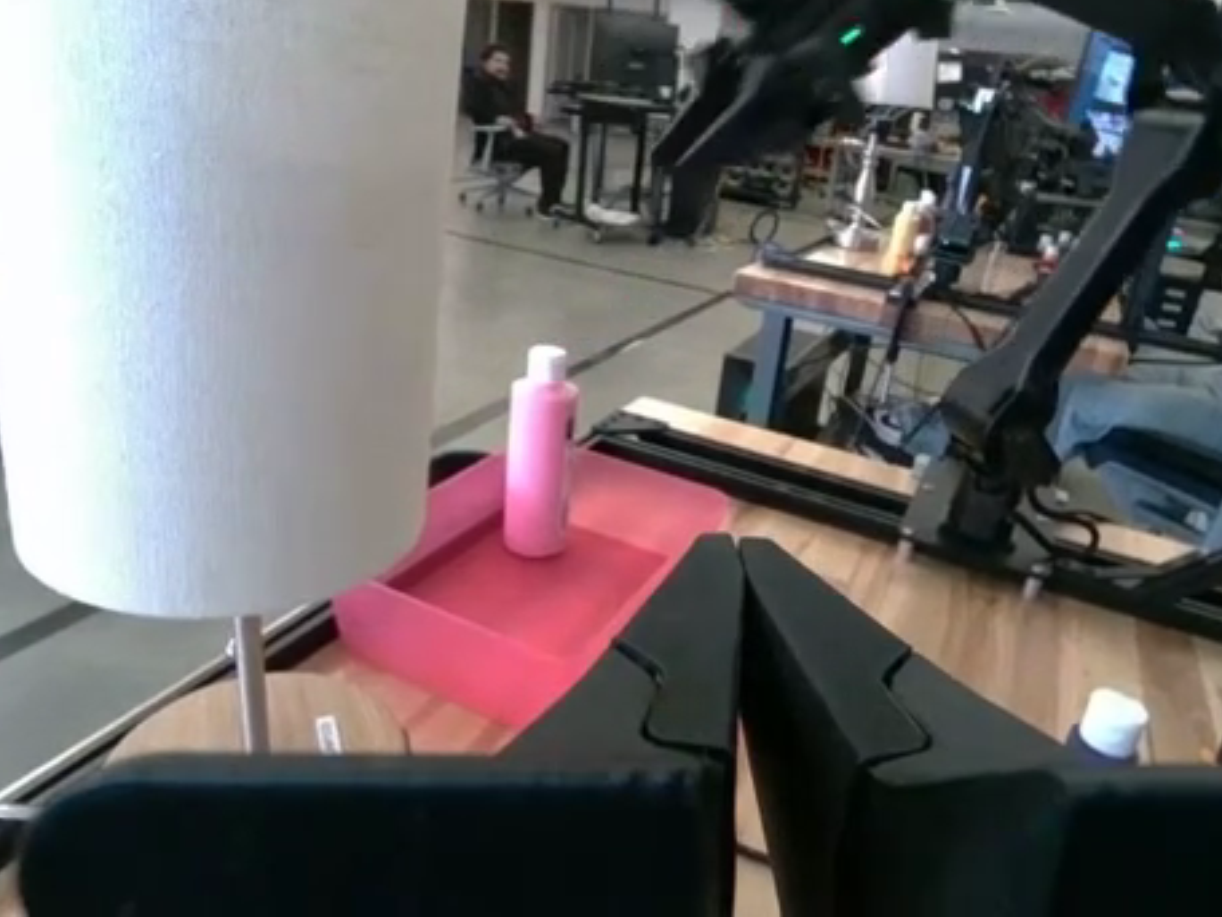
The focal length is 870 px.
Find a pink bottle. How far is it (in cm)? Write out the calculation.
Position in the image: (539, 395)
Opposite edges: (533, 557), (547, 348)
Size in pixels = √((547 − 533)² + (557 − 348)²) = 209 px
True size ≈ 16.7 cm
Depth = focal length × true size / size in pixels = 870 × 16.7 / 209 = 69.5 cm
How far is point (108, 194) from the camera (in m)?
0.248
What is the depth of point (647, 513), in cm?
72.1
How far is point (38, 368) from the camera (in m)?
0.273
